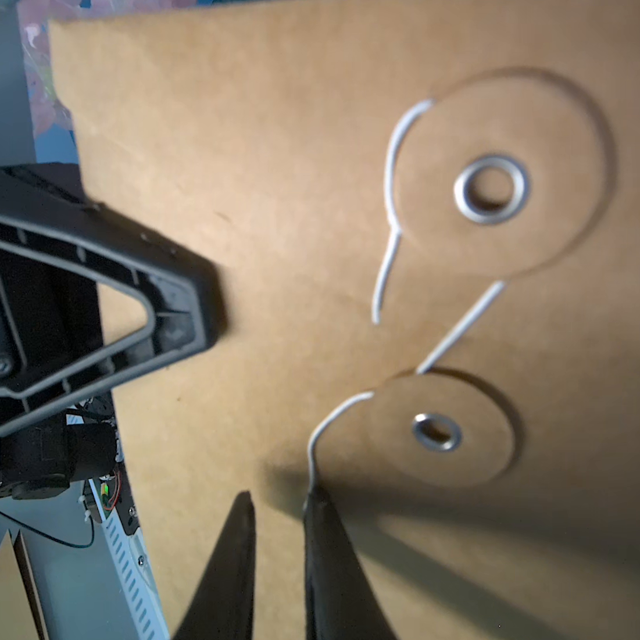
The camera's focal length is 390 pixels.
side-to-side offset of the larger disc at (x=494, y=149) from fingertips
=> Estimate: 2.8 cm to the right.
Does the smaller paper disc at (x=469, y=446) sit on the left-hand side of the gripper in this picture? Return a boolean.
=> False
